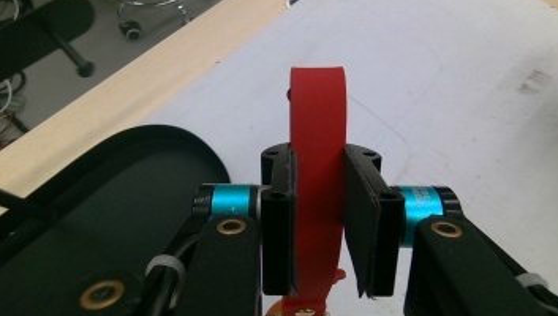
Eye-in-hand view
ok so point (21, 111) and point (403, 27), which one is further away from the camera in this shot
point (21, 111)
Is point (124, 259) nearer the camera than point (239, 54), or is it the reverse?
point (124, 259)
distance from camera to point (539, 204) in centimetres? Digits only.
35.0
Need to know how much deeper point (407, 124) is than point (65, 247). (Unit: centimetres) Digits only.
7.0
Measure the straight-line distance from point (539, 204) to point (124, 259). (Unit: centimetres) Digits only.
41.6
